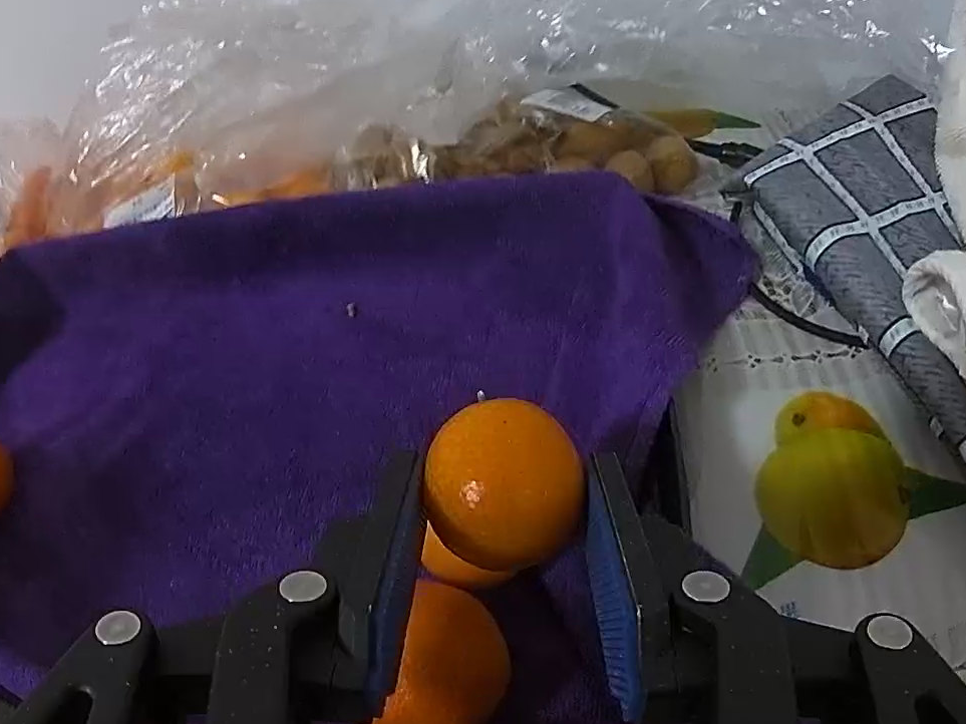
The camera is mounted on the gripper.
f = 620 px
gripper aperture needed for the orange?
roughly 29mm
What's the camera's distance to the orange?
roughly 103mm
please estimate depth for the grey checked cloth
roughly 151mm
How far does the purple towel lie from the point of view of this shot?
roughly 229mm
